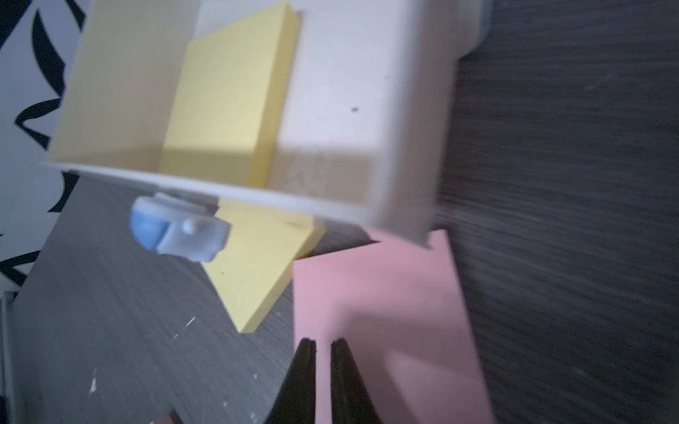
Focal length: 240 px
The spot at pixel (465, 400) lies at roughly 3.1 in from the camera.
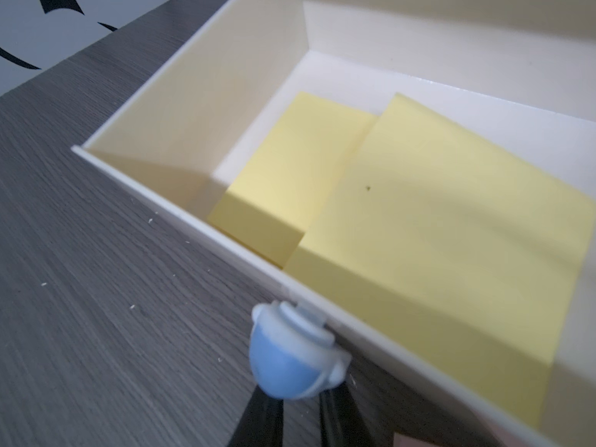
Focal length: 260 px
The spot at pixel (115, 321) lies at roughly 6.0 in from the camera.
